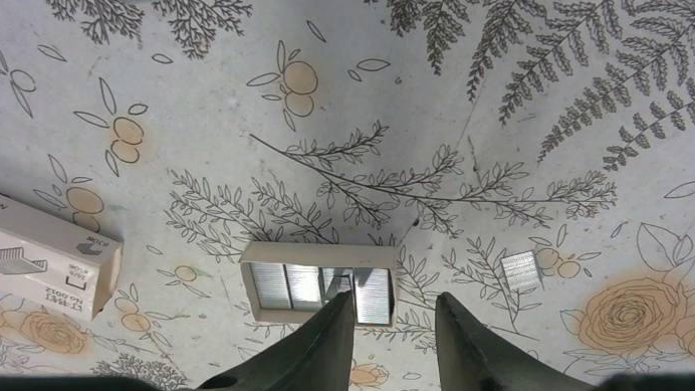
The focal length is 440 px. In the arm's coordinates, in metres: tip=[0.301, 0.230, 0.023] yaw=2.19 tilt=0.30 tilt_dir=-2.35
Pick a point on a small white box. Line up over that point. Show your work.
Small white box: pixel (35, 255)
Where the gripper would land: (394, 285)
Gap right in the picture ~ -0.126 m
Gap up in the picture ~ 0.013 m
Picture right, in the arm's axes = (cos(yaw), sin(yaw)) = (cos(2.19), sin(2.19)) = (-0.580, 0.814)
Picture up, in the arm's axes = (-sin(yaw), cos(yaw)) = (-0.814, -0.580)
Move = gap right * picture right + gap up * picture up = -0.126 * (-0.580, 0.814) + 0.013 * (-0.814, -0.580) = (0.062, -0.110) m
Goal = tip + move = (0.301, 0.230) + (0.062, -0.110) = (0.363, 0.120) m
Distance to move = sqrt(0.062**2 + (-0.110)**2) = 0.126 m
Lined up to begin with (within 0.02 m)? 0.126 >= 0.02, so no
